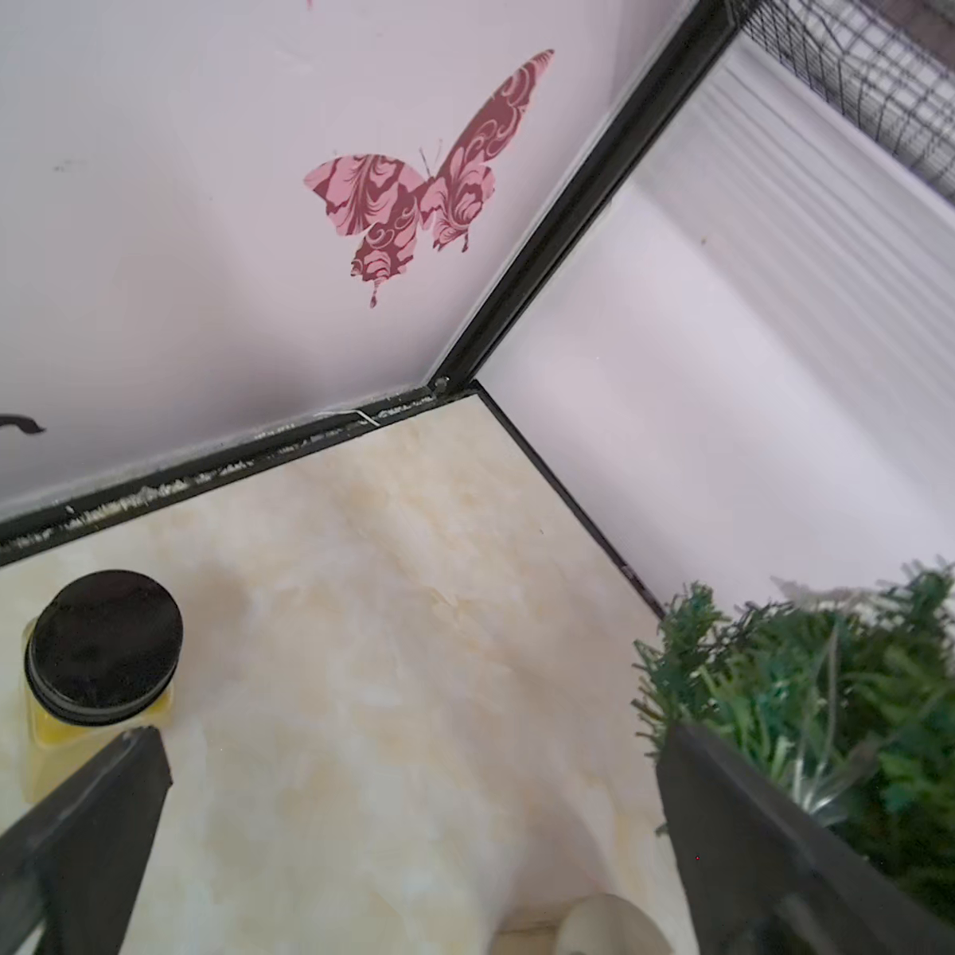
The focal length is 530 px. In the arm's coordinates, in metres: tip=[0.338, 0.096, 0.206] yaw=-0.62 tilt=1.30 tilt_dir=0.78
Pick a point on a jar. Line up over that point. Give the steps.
Jar: pixel (103, 645)
Going straight down, the gripper lands at: (166, 910)
Error right in the image ≈ -0.055 m
Error up in the image ≈ 0.047 m
Image right, in the arm's axes = (cos(yaw), sin(yaw)) = (cos(-0.62), sin(-0.62)) = (0.814, -0.581)
Image up, in the arm's axes = (-sin(yaw), cos(yaw)) = (0.581, 0.814)
Move = error right × image right + error up × image up = -0.055 × (0.814, -0.581) + 0.047 × (0.581, 0.814) = (-0.017, 0.070) m
New position = tip + move = (0.338, 0.096) + (-0.017, 0.070) = (0.321, 0.166) m
Length of the move = √((-0.017)² + 0.070²) = 0.072 m
Lined up before moving (within 0.02 m)? 0.072 ≥ 0.02, so no
